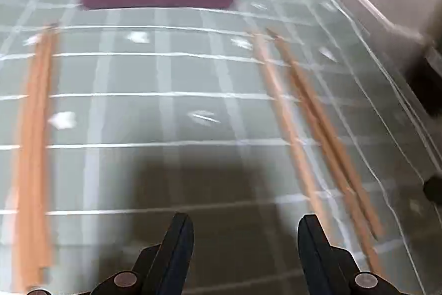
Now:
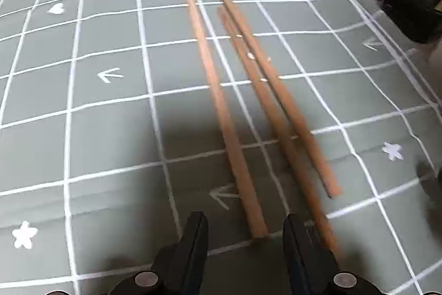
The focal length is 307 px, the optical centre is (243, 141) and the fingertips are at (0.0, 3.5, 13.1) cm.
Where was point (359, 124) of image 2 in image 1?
[392, 184]
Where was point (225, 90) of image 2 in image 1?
[300, 147]
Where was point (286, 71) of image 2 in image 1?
[340, 135]
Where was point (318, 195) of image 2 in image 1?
[368, 236]
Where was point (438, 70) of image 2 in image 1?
out of view
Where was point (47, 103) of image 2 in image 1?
[141, 132]
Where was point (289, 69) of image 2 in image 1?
[342, 133]
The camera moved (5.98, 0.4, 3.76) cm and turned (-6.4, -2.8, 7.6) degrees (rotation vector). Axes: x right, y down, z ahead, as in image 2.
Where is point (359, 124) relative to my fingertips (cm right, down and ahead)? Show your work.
Match in image 1: (392, 184)
Lens distortion: too large to triangulate
Estimated depth ≈ 17.6 cm
Right of the camera ≈ 7.0 cm
Down from the camera ≈ -1.0 cm
Offset = (right, down, depth) − fingertips = (7.0, -1.0, 17.6) − (0.0, 3.5, 13.1) = (7.0, -4.5, 4.5) cm
Is that point where the fingertips would close? no
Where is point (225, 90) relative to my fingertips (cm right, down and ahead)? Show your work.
Match in image 1: (300, 147)
Lens distortion: small
Without the rotation = (300, 147) rotated by (6.4, 2.8, -7.6) degrees = (314, 104)
Parallax in x = 314 − 225 = 89 px
Pixels from centre = 314 − 243 = 71 px
Depth = (focal length × move right − pixels from centre × move ahead) / parallax = (307 × 5.98 − 71 × 3.76) / 89 = (1835.86 − 266.96) / 89 = 1568.9 / 89 = 17.6 cm
Right of the camera = (x − centre x) × depth / focal length = (225 − 243) × 17.6 / 307 = -1.0 cm
Down from the camera = (y − centre y) × depth / focal length = (90 − 141) × 17.6 / 307 = -2.9 cm
Offset = (right, down, depth) − fingertips = (-1.0, -2.9, 17.6) − (0.0, 3.5, 13.1) = (-1.0, -6.4, 4.5) cm
Is that point where the fingertips would close? no
